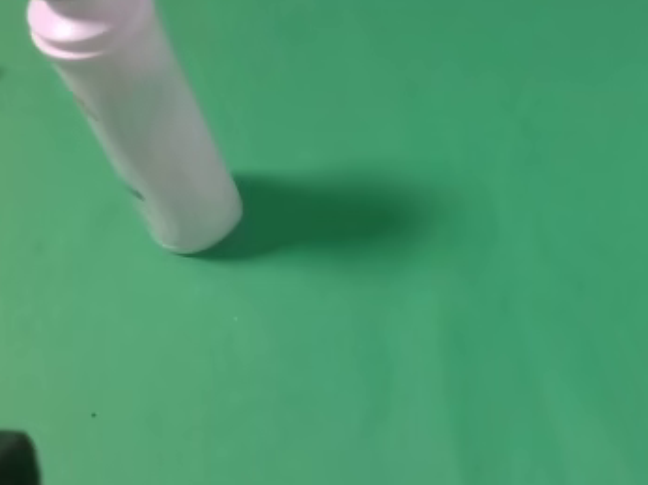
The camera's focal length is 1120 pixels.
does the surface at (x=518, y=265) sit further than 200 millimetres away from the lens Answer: yep
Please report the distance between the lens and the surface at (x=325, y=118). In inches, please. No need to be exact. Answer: ~19 inches
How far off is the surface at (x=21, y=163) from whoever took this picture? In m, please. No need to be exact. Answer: ~0.51 metres
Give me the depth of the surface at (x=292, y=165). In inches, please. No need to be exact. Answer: ~19 inches
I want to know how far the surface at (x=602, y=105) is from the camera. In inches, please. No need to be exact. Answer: ~18 inches
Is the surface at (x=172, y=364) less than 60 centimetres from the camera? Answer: yep
